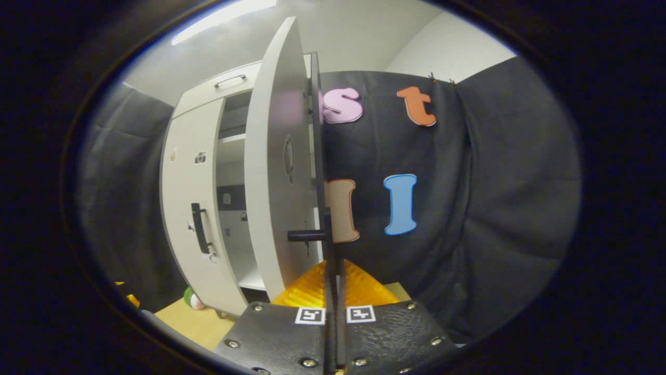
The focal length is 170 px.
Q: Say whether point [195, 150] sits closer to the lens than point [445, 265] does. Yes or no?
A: Yes
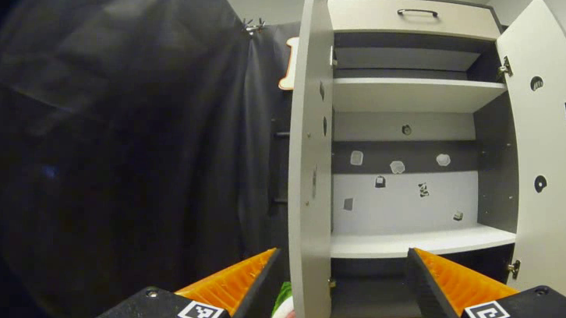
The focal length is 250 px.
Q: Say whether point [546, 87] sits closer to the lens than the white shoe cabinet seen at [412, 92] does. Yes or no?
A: Yes
